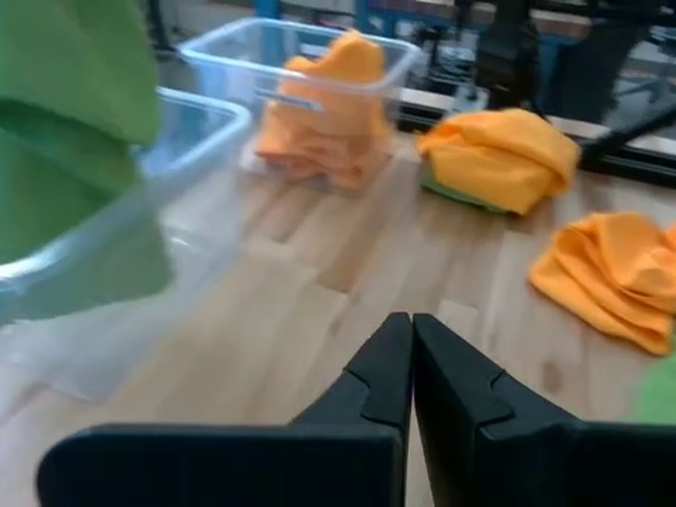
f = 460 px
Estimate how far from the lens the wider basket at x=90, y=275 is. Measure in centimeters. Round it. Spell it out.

thirty centimetres

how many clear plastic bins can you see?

There are two clear plastic bins.

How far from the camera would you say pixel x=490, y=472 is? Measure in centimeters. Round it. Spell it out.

five centimetres

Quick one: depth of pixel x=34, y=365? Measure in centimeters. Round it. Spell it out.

thirty-eight centimetres

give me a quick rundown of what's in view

A black gripper is pointed at a wooden tabletop with clear plastic bins on the left and back. Orange and green cloths are in the bins and lying on the table. The background is blurry, with dark equipment and some blue framing.

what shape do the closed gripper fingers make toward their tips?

They taper together into a narrow, blunt wedge.

